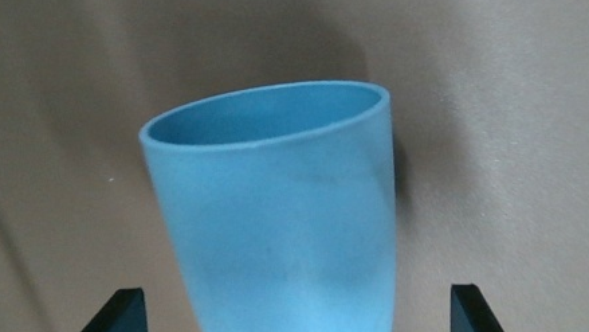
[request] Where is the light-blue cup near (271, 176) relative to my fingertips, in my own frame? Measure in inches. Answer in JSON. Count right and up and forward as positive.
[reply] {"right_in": -0.2, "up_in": 2.0, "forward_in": -1.0}
